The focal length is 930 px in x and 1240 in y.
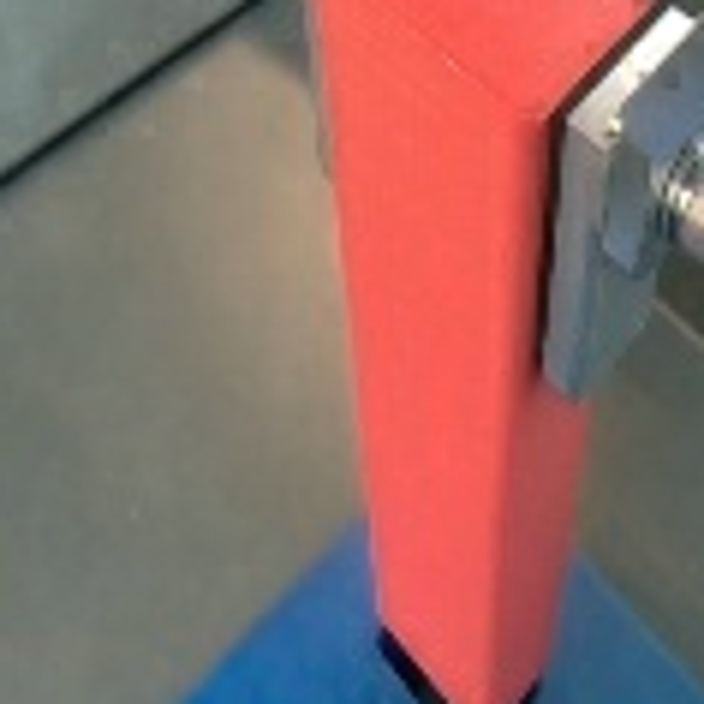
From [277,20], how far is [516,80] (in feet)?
1.333

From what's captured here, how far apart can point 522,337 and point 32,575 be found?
0.266 metres

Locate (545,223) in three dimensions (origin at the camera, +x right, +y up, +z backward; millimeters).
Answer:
(25, 12, -120)

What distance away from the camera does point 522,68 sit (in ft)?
0.365

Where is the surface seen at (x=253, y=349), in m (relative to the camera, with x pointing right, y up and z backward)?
(-0.040, 0.000, -0.391)

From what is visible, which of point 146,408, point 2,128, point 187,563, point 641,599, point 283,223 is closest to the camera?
point 641,599

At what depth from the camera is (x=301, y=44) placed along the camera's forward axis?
48.8 cm

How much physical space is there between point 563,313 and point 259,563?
0.762 feet

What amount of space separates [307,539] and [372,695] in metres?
0.089

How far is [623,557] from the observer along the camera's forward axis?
1.065ft

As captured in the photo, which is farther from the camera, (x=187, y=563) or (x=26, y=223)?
(x=26, y=223)

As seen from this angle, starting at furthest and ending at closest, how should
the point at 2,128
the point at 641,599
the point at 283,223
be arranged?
1. the point at 2,128
2. the point at 283,223
3. the point at 641,599

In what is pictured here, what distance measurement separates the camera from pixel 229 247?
42.1cm

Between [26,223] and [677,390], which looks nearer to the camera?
[677,390]

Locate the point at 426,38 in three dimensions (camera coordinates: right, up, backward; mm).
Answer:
(9, 29, -115)

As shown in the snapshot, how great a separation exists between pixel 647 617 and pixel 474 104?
0.236 m

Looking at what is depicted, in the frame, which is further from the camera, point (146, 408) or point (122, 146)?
point (122, 146)

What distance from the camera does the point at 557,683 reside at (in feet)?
0.834

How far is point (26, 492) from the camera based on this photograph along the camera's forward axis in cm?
36.8

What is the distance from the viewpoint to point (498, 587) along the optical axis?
174 millimetres

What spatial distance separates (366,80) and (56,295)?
317 millimetres

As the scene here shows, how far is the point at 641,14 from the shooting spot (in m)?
0.113

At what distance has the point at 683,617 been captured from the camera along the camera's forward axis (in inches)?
12.24
